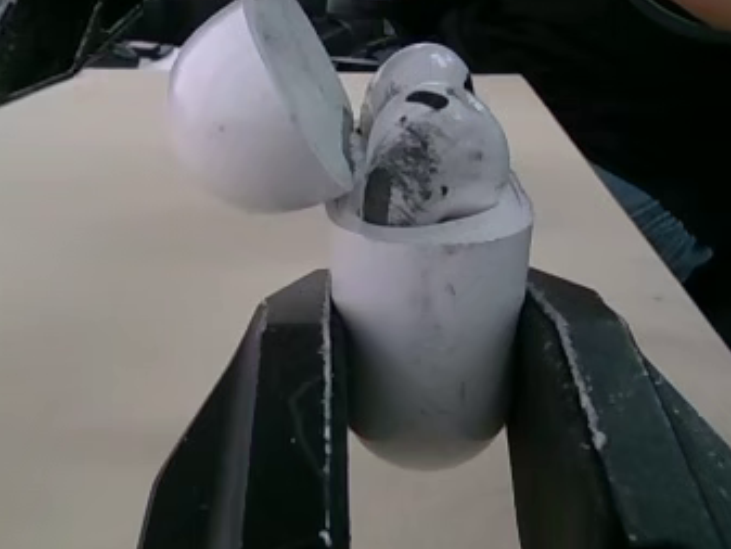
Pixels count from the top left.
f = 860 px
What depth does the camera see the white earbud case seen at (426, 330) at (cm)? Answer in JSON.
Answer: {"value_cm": 7.9}
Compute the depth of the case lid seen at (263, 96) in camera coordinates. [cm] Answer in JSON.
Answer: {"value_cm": 7.1}
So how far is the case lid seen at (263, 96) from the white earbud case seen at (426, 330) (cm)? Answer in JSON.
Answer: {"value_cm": 2.6}
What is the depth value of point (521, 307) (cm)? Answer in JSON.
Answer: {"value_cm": 8.5}
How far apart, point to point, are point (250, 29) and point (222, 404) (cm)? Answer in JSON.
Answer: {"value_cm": 3.2}
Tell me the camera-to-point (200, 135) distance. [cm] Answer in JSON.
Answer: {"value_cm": 7.4}
